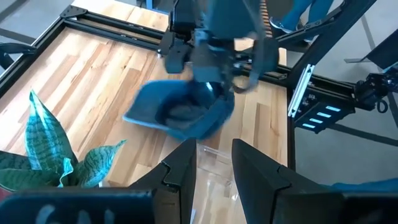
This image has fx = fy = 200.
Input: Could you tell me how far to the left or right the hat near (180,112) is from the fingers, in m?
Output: I'd say 0.060 meters to the left.
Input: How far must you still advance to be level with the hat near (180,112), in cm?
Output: 37.2 centimeters from the fingertips.
